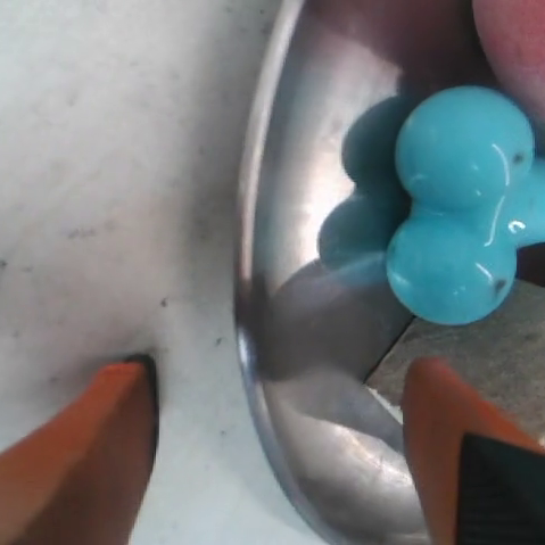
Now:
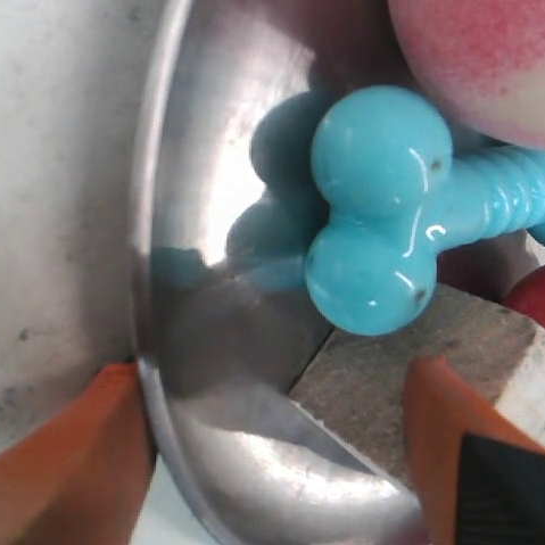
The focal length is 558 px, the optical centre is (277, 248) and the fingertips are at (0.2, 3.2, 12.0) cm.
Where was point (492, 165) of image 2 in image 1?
out of view
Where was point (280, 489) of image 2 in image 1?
[357, 475]
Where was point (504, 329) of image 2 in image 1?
out of view
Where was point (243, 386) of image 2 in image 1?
[324, 373]
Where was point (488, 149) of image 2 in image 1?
out of view
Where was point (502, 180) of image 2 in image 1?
out of view
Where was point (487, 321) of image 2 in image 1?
out of view
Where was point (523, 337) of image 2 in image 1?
out of view
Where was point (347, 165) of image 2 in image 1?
[430, 160]
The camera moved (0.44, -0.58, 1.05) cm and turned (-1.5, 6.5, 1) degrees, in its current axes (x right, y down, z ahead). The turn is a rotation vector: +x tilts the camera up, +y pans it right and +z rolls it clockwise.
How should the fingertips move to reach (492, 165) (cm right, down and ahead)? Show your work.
In image 1: out of view, so can't triangulate
Depth by eye ≈ 13.5 cm
Right of the camera = (x - centre x) × depth / focal length = (492 - 277) × 13.5 / 558 = 5.2 cm
Down from the camera = (y - centre y) × depth / focal length = (165 - 248) × 13.5 / 558 = -2.0 cm
From the fingertips = (right, down, depth) - fingertips = (5.2, -2.0, 13.5) - (0.2, 3.2, 12.0) = (5.0, -5.2, 1.5) cm
Between the fingers? no
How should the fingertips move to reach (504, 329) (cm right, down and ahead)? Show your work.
In image 1: out of view, so can't triangulate
Depth by eye ≈ 13.0 cm
Right of the camera = (x - centre x) × depth / focal length = (504 - 277) × 13.0 / 558 = 5.3 cm
Down from the camera = (y - centre y) × depth / focal length = (329 - 248) × 13.0 / 558 = 1.9 cm
From the fingertips = (right, down, depth) - fingertips = (5.3, 1.9, 13.0) - (0.2, 3.2, 12.0) = (5.1, -1.3, 1.0) cm
Between the fingers? no
